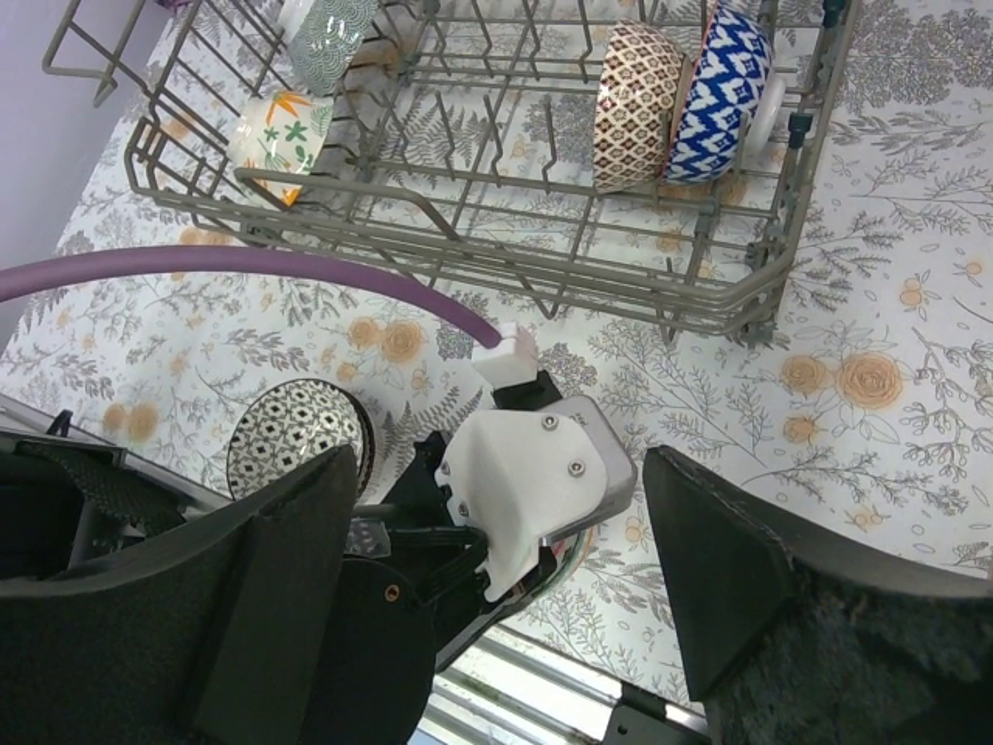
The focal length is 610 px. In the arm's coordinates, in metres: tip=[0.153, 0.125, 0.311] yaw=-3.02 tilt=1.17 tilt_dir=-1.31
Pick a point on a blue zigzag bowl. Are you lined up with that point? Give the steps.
Blue zigzag bowl: pixel (736, 55)
Spot straight below the gripper: (554, 479)
Offset right in the picture ≈ 0.086 m
Offset up in the picture ≈ 0.252 m
Picture right, in the arm's axes = (cos(yaw), sin(yaw)) = (cos(-3.02), sin(-3.02)) = (-0.993, -0.121)
Picture up, in the arm's axes = (-sin(yaw), cos(yaw)) = (0.121, -0.993)
Move = offset right × picture right + offset up × picture up = 0.086 × (-0.993, -0.121) + 0.252 × (0.121, -0.993) = (-0.055, -0.261) m
Goal = tip + move = (0.153, 0.125) + (-0.055, -0.261) = (0.098, -0.136) m
Distance to move = √((-0.055)² + (-0.261)²) = 0.267 m
Lined up (within 0.02 m)? 0.267 ≥ 0.02, so no
